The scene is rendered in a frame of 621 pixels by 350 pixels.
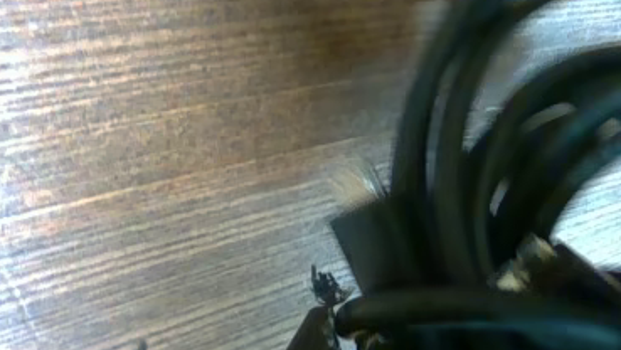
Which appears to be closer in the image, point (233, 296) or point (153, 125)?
point (153, 125)

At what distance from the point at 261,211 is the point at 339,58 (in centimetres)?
4.0

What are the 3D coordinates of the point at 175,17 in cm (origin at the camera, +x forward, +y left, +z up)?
(10.9, 2.7, 3.1)

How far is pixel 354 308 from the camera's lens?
0.284 feet

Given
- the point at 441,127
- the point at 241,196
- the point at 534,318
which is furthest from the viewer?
the point at 241,196

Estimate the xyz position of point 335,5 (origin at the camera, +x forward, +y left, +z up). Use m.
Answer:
(0.122, -0.006, 0.038)

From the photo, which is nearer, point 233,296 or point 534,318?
point 534,318

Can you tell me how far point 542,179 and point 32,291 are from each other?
0.10 m

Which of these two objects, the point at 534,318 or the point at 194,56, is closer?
the point at 534,318

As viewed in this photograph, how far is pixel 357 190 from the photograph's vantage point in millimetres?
141

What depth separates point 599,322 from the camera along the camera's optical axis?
8.9cm

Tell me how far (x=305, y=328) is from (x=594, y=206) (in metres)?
0.14

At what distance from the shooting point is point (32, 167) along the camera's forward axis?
108mm

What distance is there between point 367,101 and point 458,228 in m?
0.05

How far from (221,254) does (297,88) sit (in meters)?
0.04

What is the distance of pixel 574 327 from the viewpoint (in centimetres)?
8.8

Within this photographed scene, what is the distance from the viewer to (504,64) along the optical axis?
148mm

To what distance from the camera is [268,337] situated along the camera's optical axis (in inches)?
5.68

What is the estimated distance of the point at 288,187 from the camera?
0.13 meters

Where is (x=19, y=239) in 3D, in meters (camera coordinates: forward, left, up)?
(0.112, 0.057, -0.013)

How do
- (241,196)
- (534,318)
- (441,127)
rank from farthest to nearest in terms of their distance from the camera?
(241,196)
(441,127)
(534,318)

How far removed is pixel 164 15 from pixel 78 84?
2.1 cm

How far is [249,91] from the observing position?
0.396 ft
